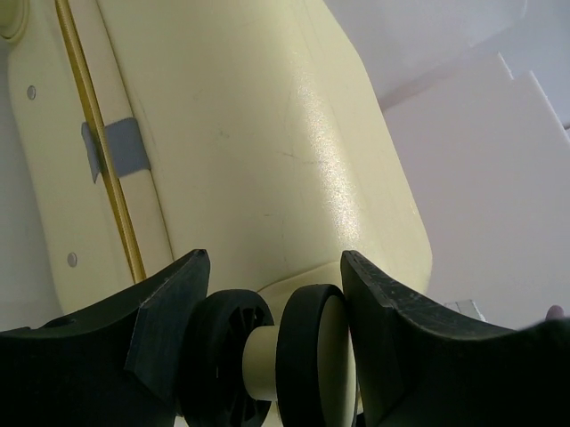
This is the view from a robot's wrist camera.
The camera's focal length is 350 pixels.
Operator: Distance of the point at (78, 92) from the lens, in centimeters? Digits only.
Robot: 22.3
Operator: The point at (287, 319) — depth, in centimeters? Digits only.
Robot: 11.0
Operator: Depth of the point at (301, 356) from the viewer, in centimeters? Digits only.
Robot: 10.0
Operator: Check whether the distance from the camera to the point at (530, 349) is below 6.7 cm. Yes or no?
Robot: yes
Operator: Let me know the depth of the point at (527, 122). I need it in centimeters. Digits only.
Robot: 74.2
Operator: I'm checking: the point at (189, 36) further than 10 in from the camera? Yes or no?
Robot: no
